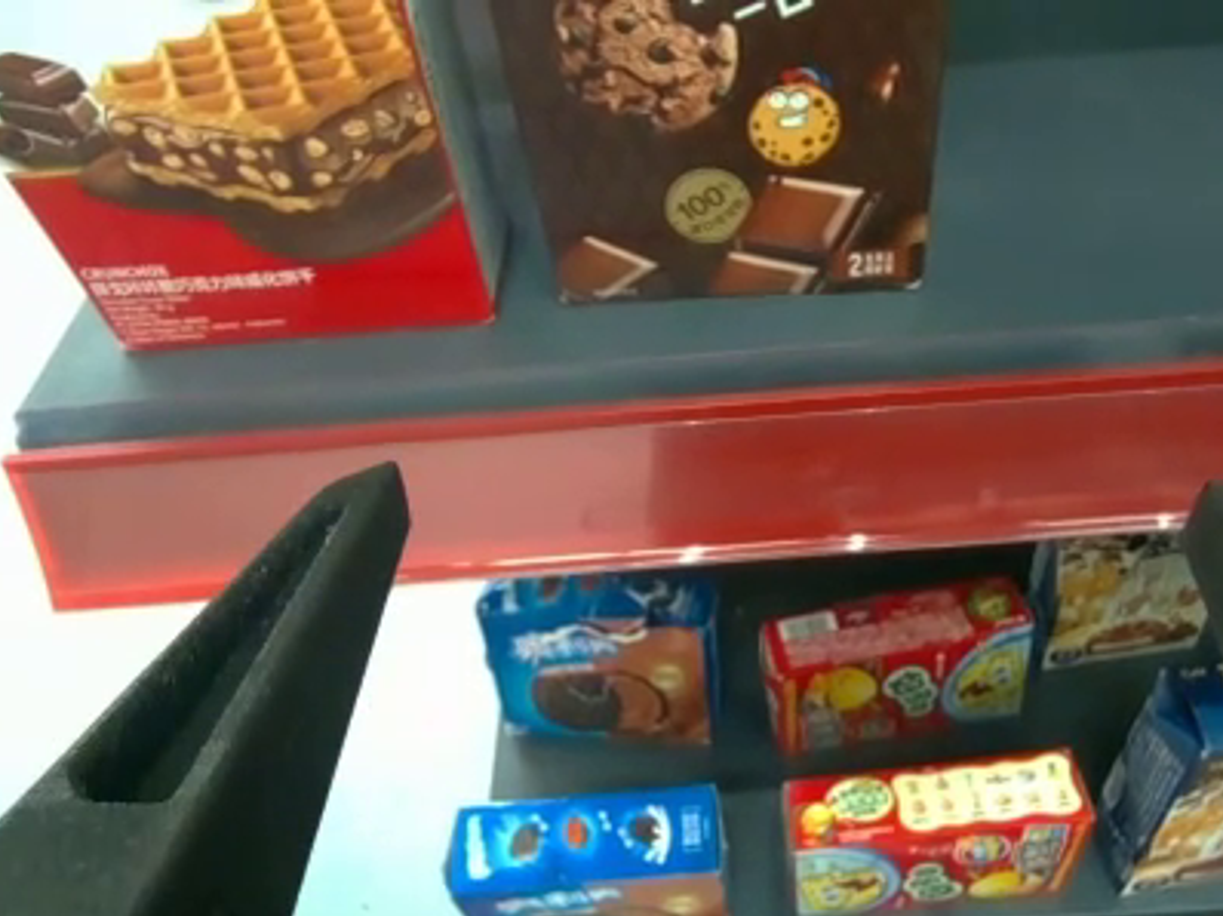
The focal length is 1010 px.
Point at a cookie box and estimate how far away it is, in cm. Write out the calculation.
Location: (889, 665)
Opposite edges: (766, 692), (1031, 639)
Size in pixels = √((1031 - 766)² + (692 - 639)²) = 270 px
Real size ≈ 14.4 cm
Distance = focal length × real size / size in pixels = 1010 × 14.4 / 270 = 53.9 cm
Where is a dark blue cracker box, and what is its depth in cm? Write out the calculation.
Location: (597, 640)
Opposite edges: (490, 659), (714, 659)
Size in pixels = 714 - 490 = 224 px
Real size ≈ 12.3 cm
Distance = focal length × real size / size in pixels = 1010 × 12.3 / 224 = 55.5 cm
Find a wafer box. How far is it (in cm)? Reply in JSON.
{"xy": [228, 142], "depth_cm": 20.1}
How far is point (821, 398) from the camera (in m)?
0.220
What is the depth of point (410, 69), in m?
0.193
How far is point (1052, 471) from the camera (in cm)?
22.9
